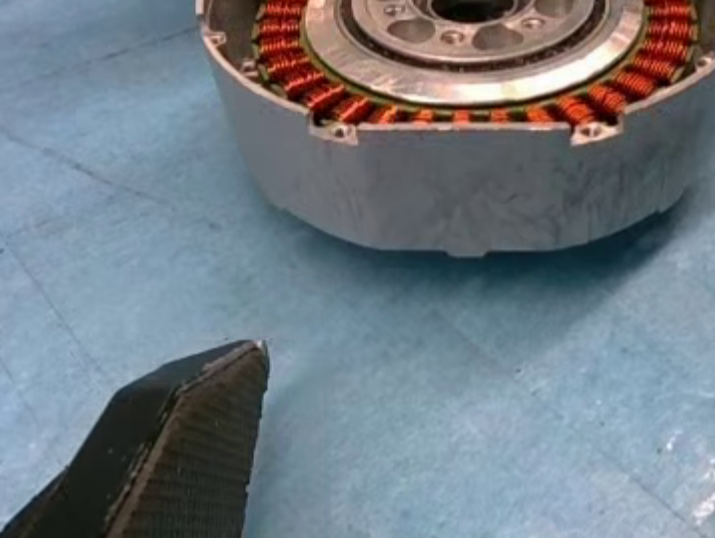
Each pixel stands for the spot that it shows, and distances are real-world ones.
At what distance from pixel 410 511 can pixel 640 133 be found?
6.1 centimetres

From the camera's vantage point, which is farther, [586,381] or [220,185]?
[220,185]

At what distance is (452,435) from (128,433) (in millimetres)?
50

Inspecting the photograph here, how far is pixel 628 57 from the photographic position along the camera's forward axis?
12.5 centimetres

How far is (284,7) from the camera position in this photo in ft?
0.483

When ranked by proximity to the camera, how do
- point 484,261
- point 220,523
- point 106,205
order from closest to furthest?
point 220,523 → point 484,261 → point 106,205

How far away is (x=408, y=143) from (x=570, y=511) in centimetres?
5.4

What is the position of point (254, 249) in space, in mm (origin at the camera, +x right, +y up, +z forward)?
(-18, 3, 144)

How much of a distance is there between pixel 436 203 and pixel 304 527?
48 mm

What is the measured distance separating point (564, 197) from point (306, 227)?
0.172 feet

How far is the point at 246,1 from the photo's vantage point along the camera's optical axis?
0.153m

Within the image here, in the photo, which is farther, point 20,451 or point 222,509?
point 20,451

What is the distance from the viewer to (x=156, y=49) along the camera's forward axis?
0.629 ft

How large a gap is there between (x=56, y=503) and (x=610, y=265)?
0.093m

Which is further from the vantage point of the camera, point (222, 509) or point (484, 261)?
point (484, 261)

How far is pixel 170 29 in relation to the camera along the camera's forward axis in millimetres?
196

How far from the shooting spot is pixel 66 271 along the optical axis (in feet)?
0.480

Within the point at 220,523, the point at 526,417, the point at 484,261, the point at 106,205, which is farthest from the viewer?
the point at 106,205

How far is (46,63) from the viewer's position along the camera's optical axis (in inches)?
7.59

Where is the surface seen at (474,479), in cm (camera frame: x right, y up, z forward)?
(1.6, -2.9, 10.9)

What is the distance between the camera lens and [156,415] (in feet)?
0.268

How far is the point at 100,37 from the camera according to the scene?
0.198 meters

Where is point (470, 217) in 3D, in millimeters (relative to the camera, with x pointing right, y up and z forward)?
(17, 8, 115)
